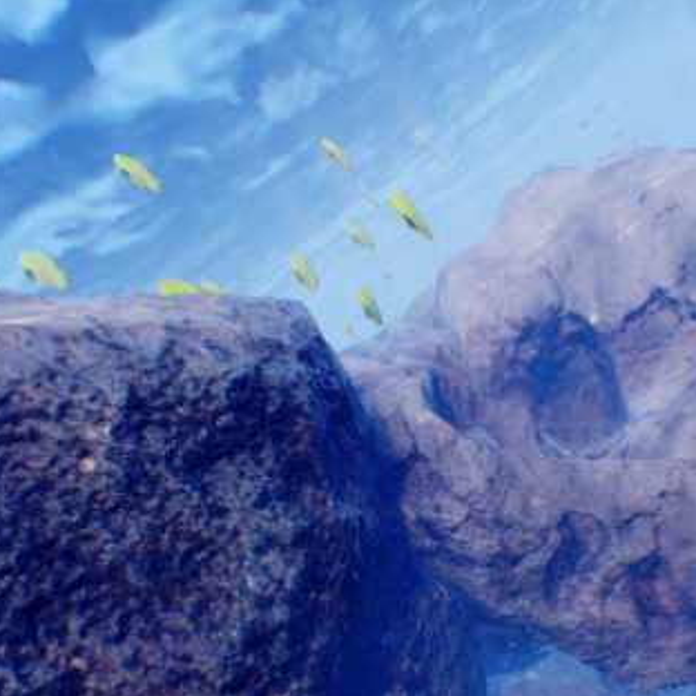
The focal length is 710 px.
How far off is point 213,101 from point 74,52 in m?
4.58

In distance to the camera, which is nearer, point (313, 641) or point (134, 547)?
point (134, 547)

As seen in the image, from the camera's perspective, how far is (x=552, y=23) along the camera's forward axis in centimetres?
2833

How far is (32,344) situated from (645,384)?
223 inches

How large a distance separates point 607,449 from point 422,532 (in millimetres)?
2227

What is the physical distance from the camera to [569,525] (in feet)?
20.8

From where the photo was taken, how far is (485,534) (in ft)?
20.1

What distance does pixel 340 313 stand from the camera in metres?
74.3

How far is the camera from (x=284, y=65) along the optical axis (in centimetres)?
1773

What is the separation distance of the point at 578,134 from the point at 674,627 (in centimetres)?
6708

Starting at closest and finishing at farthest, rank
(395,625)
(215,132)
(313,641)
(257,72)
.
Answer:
(313,641) → (395,625) → (257,72) → (215,132)

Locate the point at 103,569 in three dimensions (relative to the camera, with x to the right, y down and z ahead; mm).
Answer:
(-1286, 1213, 3904)

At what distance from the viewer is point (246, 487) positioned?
14.3ft

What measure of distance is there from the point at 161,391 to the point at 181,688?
1645 mm

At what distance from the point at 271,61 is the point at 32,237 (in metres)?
6.56

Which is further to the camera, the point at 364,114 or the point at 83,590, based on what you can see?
the point at 364,114

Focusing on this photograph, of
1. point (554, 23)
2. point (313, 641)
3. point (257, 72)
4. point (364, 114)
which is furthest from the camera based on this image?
point (554, 23)

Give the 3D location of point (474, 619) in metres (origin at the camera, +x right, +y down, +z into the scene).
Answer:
(1.30, 2.80, 6.92)

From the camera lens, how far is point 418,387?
271 inches

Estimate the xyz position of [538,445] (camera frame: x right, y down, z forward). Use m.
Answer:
(2.24, 1.15, 8.03)

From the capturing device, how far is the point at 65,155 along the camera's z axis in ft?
50.5

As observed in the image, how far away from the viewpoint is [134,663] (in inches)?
148

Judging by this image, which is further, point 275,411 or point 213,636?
point 275,411
